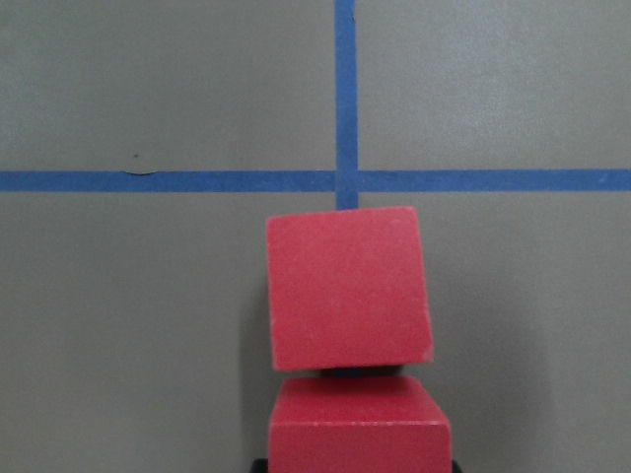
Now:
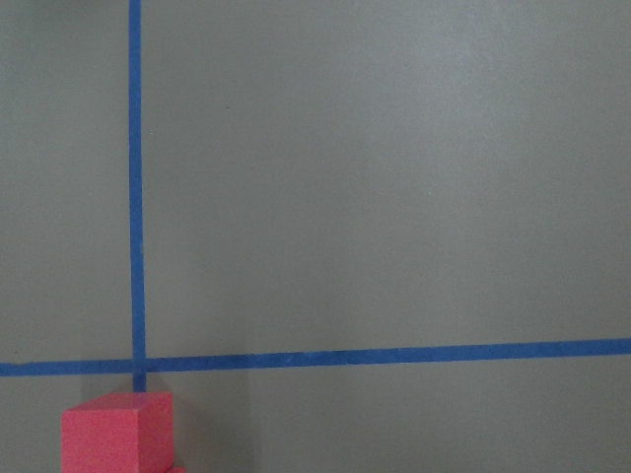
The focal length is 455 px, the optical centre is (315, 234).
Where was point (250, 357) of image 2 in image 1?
[538, 174]
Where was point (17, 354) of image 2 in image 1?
[138, 158]
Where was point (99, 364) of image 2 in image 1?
[278, 176]
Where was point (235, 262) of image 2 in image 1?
[506, 36]
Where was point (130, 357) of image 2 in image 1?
[332, 168]
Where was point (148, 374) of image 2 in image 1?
[362, 194]
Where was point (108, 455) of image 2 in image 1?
[364, 270]
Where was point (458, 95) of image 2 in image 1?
out of view
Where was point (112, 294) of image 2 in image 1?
[304, 74]
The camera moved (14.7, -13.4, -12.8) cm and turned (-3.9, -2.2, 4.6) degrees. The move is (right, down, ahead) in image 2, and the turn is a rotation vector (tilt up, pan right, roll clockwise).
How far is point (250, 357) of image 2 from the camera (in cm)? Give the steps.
In image 1: (538, 174)
Lens distortion: small
With the camera's turn undone = (538, 174) rotated by (3.9, 2.2, -4.6) degrees = (556, 122)
Shift in x = 556 - 250 = 306 px
Pixels from centre = 556 - 315 = 241 px
Depth = (focal length * move right - pixels from centre * move ahead) / shift = (455 * 14.7 - 241 * (-12.8)) / 306 = (6688.5 - (-3084.8)) / 306 = 9773.3 / 306 = 31.9 cm
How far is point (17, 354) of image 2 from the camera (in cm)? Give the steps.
In image 1: (138, 158)
Lens distortion: small
With the camera's turn undone = (138, 158) rotated by (3.9, 2.2, -4.6) degrees = (149, 141)
Shift in y = 141 - 354 = -213 px
Pixels from centre = 141 - 234 = -93 px
Depth = (focal length * move down - pixels from centre * move ahead) / shift = (455 * (-13.4) - (-93) * (-12.8)) / (-213) = (-6097 - 1190.4) / (-213) = -7287.4 / (-213) = 34.2 cm
